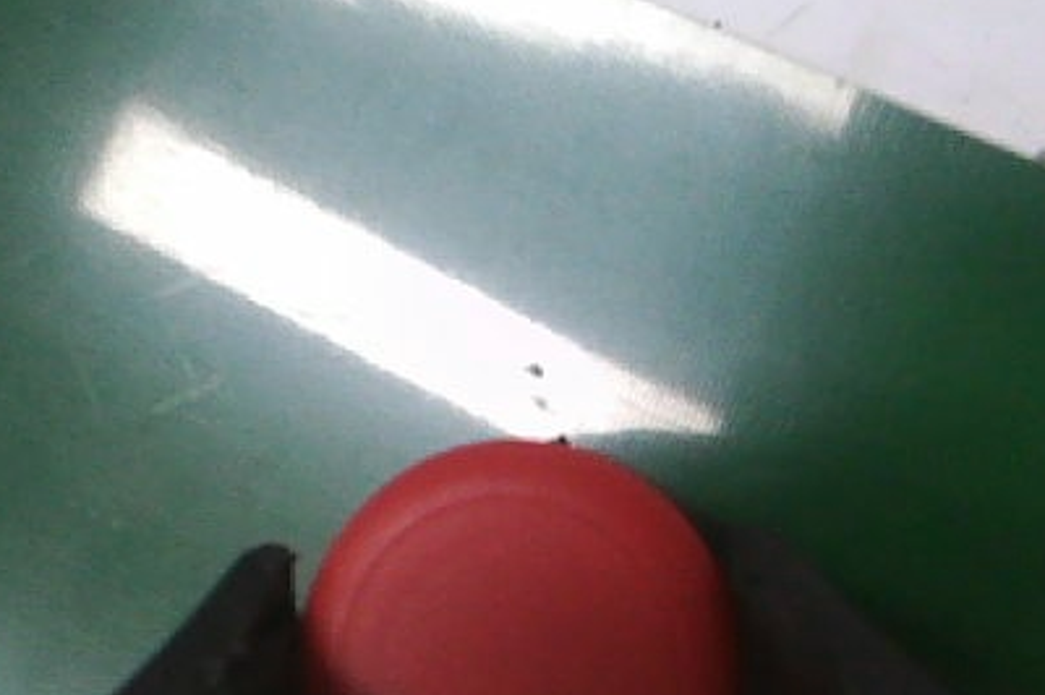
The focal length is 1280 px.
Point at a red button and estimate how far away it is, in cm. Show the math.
Location: (523, 638)
Edge pixels: (309, 675), (735, 675)
Apparent span = 735 - 309 = 426 px
Actual span ≈ 3.3 cm
Distance = focal length * actual span / apparent span = 1280 * 3.3 / 426 = 9.9 cm
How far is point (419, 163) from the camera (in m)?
0.199
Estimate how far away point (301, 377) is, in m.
0.198
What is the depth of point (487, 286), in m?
0.195
